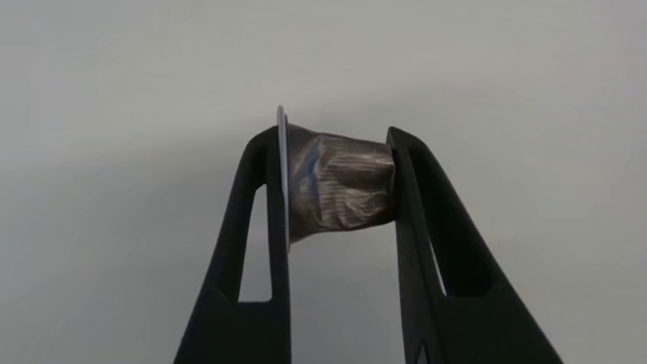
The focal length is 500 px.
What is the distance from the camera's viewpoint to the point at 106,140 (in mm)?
175

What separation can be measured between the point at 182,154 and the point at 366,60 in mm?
74

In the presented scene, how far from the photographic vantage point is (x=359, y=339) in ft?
0.599

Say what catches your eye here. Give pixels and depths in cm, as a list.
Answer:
- coffee capsule (339, 185): 11.0 cm

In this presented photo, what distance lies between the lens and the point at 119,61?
17.4 cm

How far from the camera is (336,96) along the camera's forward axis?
0.177 metres

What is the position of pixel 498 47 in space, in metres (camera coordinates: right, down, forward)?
(0.063, -0.049, 0.179)

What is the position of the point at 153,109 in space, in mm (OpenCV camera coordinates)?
(-61, -26, 175)

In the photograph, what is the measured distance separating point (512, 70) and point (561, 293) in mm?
83

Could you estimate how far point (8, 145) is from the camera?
17.4 cm

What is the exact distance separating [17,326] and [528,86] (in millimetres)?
206

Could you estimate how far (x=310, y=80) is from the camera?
0.177 metres

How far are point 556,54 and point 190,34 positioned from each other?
0.132m

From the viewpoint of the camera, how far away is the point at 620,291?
0.186 m

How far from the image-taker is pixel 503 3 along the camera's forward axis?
0.178 m
